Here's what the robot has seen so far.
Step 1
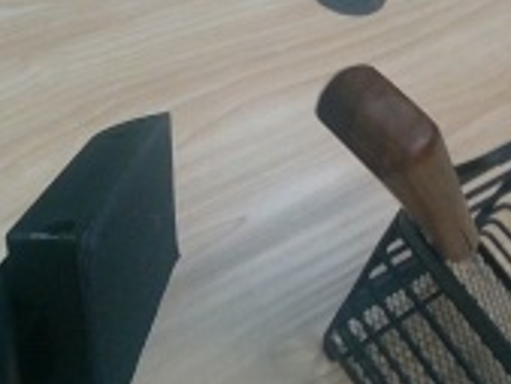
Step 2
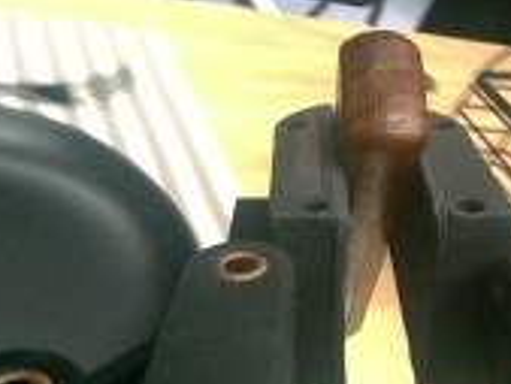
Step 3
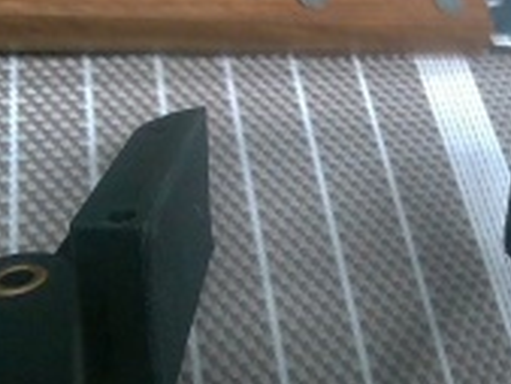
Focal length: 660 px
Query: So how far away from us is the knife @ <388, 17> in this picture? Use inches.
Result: 4.8 in.
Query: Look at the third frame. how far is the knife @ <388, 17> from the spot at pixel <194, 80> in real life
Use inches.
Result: 1.5 in.
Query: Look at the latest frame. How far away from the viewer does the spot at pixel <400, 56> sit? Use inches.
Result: 5.1 in.
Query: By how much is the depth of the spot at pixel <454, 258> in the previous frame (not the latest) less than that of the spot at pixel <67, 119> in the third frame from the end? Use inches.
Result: 9.3 in.
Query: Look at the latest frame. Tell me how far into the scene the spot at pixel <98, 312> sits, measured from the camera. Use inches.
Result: 2.8 in.
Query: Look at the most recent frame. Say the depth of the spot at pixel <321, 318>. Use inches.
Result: 4.1 in.
